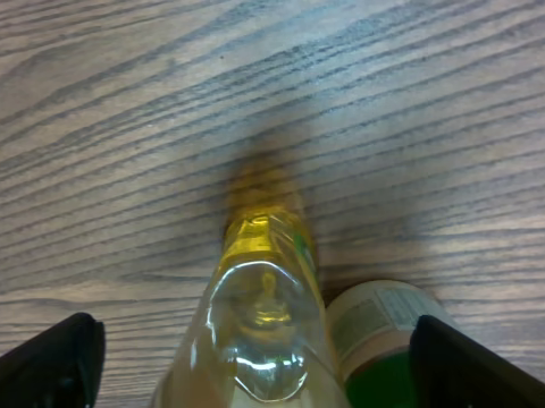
Point column 462, row 283 sits deeper in the scene than point column 476, row 350, by 11.3 centimeters.
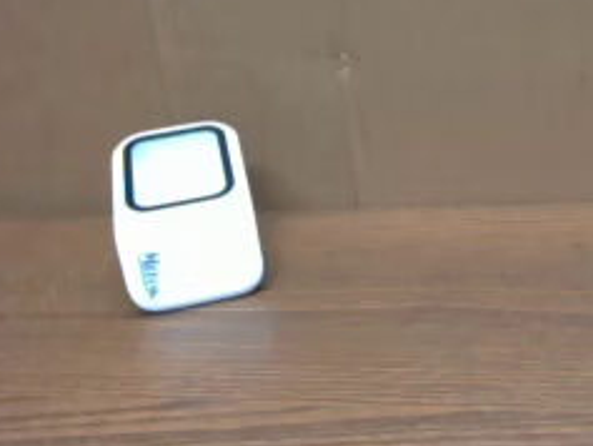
Point column 539, row 76 sits deeper in the scene than point column 196, row 402, by 12.6 centimeters.
